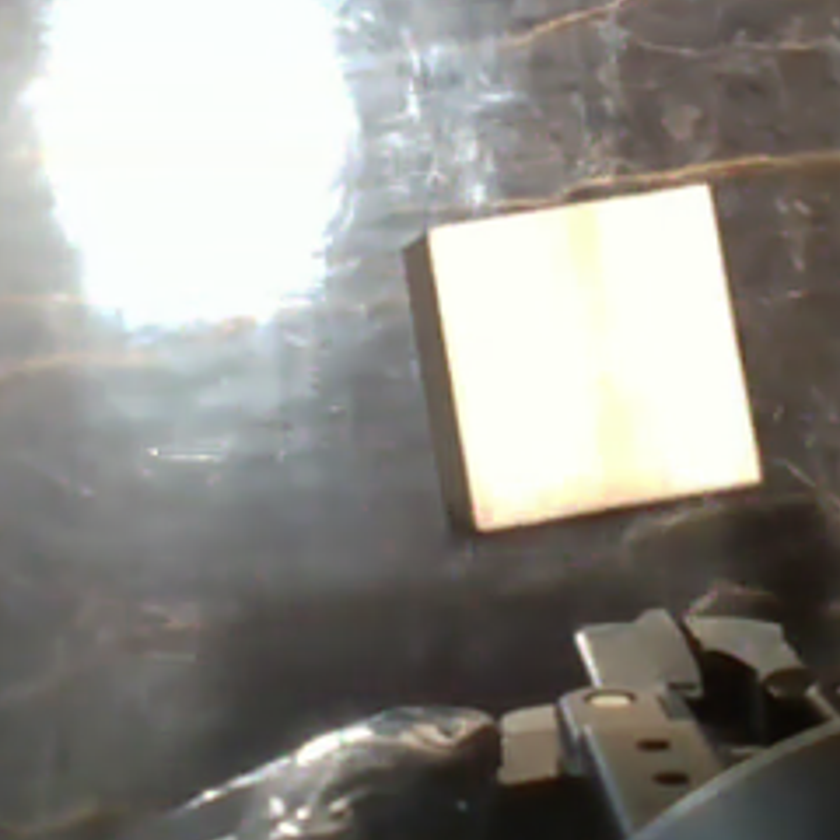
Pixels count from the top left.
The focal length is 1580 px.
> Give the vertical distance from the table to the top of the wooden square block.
About 5.8 cm
